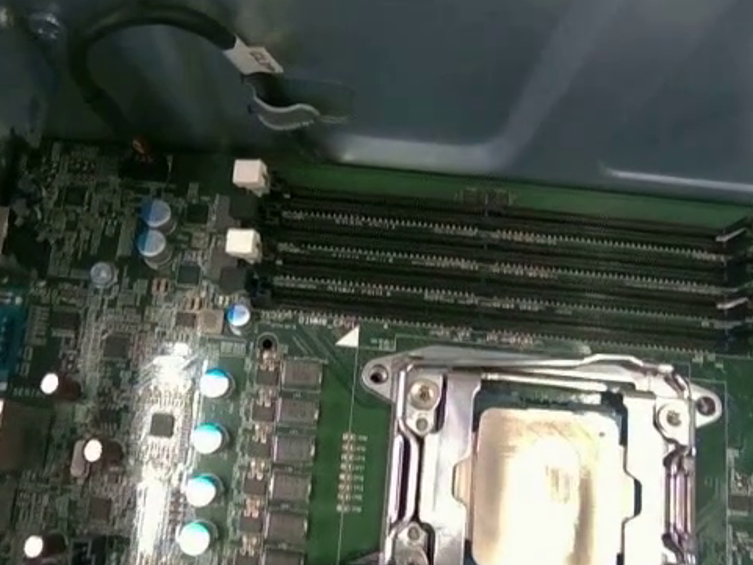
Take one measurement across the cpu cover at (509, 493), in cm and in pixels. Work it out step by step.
Actual size ≈ 8.2 cm
Edge pixels: (389, 487), (692, 503)
Size in the image = √((692 - 389)² + (503 - 487)²) = 303 px
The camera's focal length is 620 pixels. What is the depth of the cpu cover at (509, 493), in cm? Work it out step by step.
Depth = focal length × actual size / size in the image = 620 × 8.2 / 303 = 16.8 cm
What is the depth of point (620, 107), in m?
0.15
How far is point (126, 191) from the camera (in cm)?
18.5
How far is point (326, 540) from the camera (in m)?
0.17
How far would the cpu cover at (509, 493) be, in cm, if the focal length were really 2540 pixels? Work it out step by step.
Depth = focal length × actual size / size in the image = 2540 × 8.2 / 303 = 68.7 cm
